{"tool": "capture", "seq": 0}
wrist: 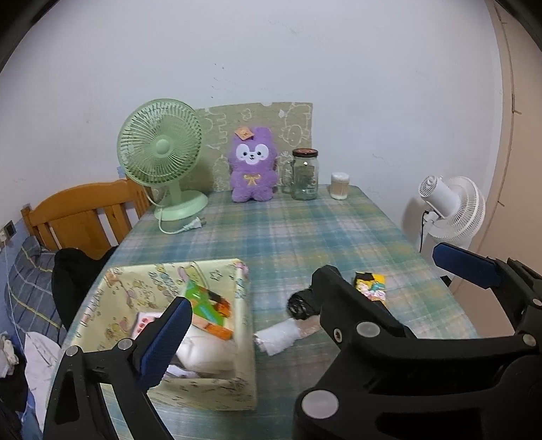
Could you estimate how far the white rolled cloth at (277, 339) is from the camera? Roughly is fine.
24 cm from the camera.
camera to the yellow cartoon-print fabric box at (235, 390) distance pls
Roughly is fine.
About 12 cm from the camera.
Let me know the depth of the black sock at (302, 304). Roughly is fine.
The black sock at (302, 304) sits about 26 cm away.
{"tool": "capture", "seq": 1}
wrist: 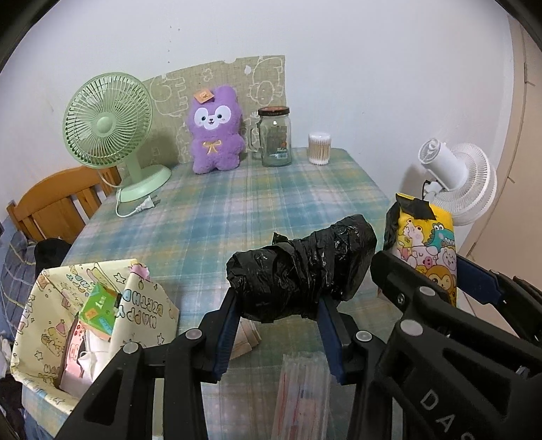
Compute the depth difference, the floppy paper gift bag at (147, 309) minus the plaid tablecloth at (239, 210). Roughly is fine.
Close to -22 cm.
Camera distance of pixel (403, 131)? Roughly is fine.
It's 57 cm away.
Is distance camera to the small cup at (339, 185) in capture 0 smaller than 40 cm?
no
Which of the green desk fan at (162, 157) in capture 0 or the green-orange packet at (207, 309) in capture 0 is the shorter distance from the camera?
The green-orange packet sits closer.
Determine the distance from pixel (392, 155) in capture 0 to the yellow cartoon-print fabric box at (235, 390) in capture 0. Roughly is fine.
It comes to 82 cm.
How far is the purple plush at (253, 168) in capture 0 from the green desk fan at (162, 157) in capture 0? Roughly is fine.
About 25 cm.
